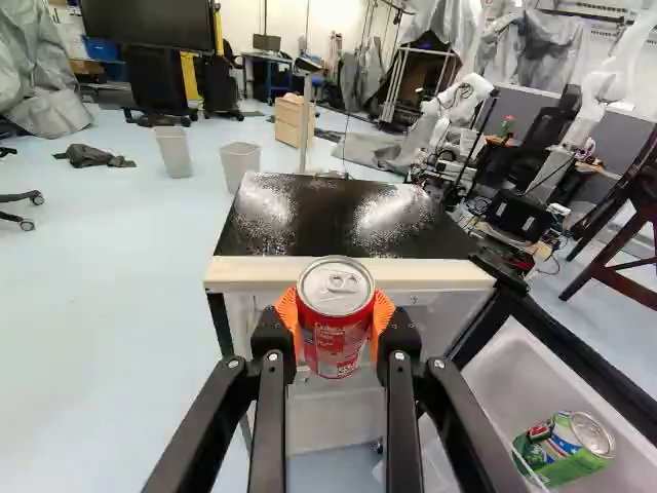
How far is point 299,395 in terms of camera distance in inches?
29.92

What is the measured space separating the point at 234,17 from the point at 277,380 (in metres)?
7.89

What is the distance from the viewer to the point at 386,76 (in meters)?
5.08

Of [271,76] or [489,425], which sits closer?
[489,425]

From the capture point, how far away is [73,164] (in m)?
2.15

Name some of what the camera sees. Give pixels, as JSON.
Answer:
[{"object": "held drink", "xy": [331, 345]}]

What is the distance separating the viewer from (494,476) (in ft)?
0.26

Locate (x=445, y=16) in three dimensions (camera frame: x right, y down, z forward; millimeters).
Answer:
(1738, -3900, 3911)

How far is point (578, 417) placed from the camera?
28.7 cm

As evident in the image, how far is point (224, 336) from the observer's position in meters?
0.39

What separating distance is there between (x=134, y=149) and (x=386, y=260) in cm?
347.2

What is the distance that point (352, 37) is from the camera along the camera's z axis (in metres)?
7.37

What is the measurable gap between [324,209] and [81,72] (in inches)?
239.46

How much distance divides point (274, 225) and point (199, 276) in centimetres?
113.0

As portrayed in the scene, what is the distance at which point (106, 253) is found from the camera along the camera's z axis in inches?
54.65

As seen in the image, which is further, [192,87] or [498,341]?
[192,87]

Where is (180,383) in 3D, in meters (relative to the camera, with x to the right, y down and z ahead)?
(-0.592, 0.476, 0.914)

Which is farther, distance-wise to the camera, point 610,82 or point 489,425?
point 610,82
